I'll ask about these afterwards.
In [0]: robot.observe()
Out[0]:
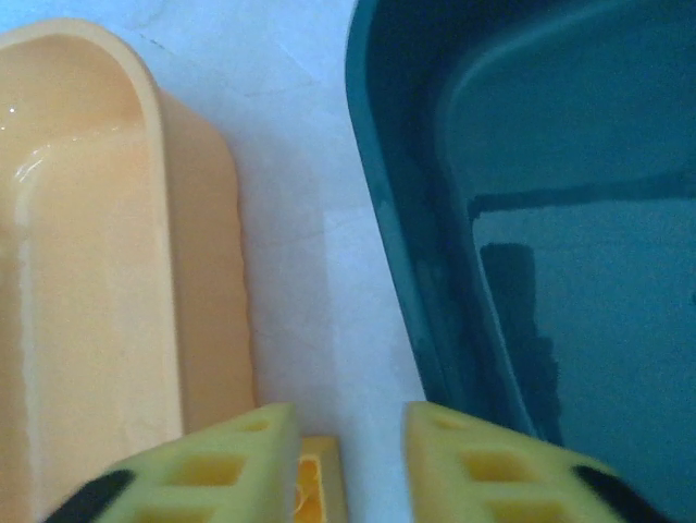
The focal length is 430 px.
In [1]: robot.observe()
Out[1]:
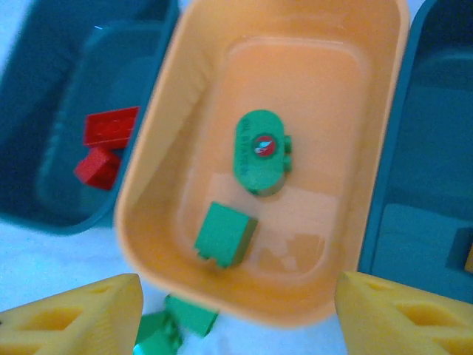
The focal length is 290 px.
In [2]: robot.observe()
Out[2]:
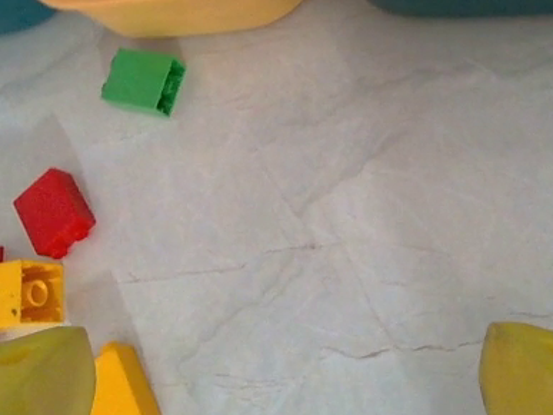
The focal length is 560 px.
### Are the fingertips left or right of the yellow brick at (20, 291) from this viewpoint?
right

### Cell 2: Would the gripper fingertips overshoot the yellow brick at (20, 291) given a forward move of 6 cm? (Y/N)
N.

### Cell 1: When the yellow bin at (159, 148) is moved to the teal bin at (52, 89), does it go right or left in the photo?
left

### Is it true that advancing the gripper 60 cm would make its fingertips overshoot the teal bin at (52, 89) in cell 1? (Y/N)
Y.

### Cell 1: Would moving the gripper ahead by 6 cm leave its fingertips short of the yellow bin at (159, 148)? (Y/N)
Y.

